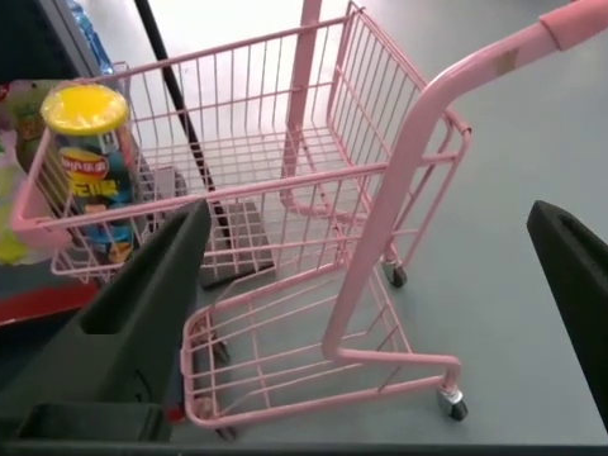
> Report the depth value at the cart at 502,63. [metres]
The camera is 0.331 metres from the cart at 502,63.
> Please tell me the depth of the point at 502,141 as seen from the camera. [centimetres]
About 157.6 centimetres from the camera.
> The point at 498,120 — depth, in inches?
65.2 inches, roughly.
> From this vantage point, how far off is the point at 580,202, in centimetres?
It's roughly 136.8 centimetres from the lens.
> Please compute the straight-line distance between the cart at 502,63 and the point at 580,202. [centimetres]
131.0 centimetres
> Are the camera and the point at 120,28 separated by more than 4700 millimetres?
no
